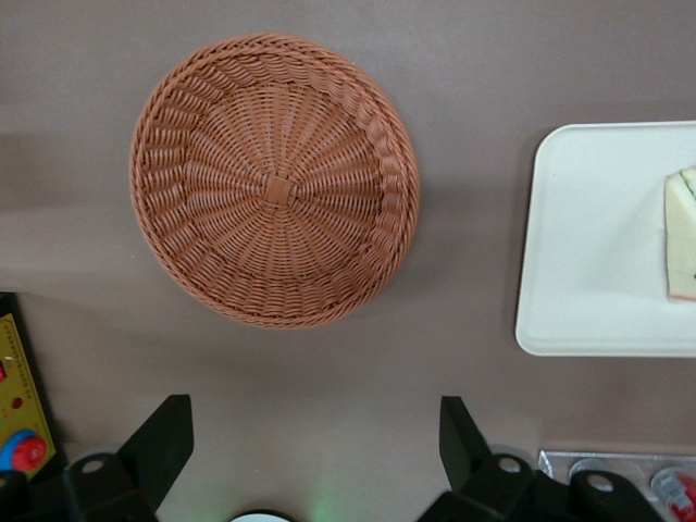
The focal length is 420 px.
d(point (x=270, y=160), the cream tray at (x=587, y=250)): 36.4 cm
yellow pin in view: no
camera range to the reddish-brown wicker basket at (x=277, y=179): 45.7 cm
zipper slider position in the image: not in view
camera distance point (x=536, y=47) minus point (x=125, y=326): -14.6 cm
